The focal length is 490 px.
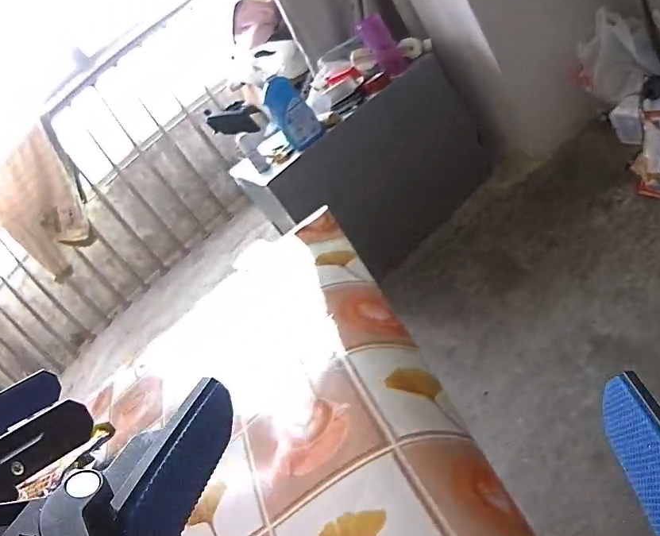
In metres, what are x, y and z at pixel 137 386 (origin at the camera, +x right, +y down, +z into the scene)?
(-0.229, 0.136, 0.531)

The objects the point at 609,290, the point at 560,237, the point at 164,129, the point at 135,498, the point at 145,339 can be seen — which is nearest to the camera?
the point at 135,498

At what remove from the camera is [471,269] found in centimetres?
108.0

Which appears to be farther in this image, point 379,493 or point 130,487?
point 379,493

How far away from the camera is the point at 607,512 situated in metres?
0.530

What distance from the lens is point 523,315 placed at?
0.887 meters

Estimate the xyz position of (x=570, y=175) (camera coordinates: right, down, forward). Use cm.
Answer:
(59.9, -23.6, 110.7)

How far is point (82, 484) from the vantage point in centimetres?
7.3

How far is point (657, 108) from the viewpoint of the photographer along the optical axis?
0.909 m

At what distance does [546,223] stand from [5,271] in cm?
252.5

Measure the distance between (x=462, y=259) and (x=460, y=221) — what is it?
0.525ft

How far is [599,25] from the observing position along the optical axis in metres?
1.010

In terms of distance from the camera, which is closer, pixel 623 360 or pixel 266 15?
pixel 623 360

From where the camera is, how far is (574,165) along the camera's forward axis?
1.122 metres

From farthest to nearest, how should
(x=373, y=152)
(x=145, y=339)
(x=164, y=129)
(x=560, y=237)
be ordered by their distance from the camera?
(x=164, y=129) > (x=145, y=339) > (x=373, y=152) > (x=560, y=237)

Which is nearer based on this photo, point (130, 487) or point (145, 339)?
point (130, 487)

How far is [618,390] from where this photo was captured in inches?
3.53

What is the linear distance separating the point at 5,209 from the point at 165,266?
916 mm

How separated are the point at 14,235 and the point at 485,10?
2.238 meters

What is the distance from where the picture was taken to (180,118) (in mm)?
2235

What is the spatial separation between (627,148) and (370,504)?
1.157m

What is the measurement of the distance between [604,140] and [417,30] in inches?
24.24

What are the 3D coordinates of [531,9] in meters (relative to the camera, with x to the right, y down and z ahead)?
(0.494, -0.672, 1.052)
